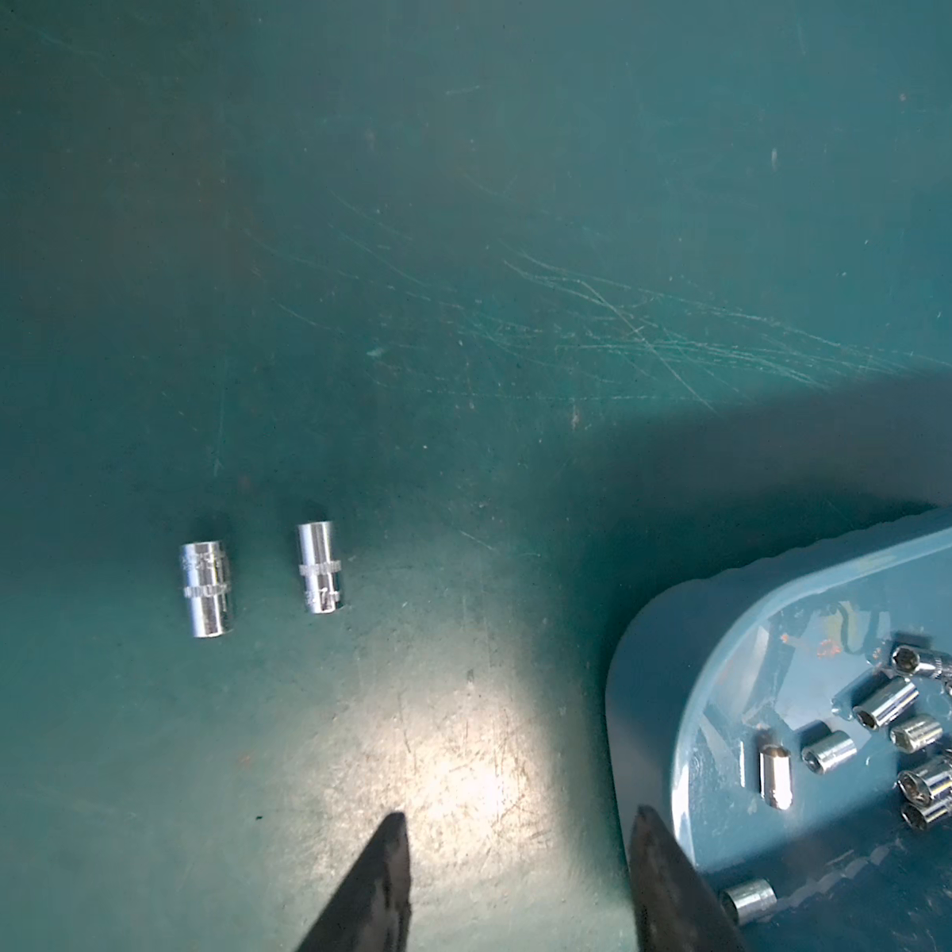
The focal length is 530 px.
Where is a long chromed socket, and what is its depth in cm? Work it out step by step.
Pixel: (205, 560)
Edges: (203, 542), (211, 637)
Size in pixels = √((211 - 203)² + (637 - 542)²) = 95 px
Real size ≈ 2.5 cm
Distance = focal length × real size / size in pixels = 530 × 2.5 / 95 = 13.9 cm
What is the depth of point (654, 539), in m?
0.199
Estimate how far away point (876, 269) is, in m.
0.225
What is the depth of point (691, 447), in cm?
20.2
